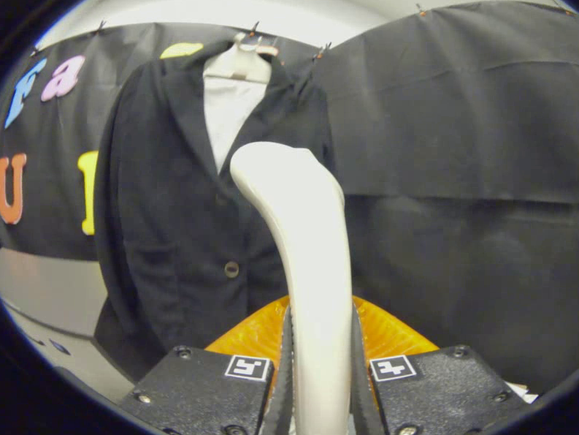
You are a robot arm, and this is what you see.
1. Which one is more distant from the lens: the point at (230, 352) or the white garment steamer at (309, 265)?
the white garment steamer at (309, 265)
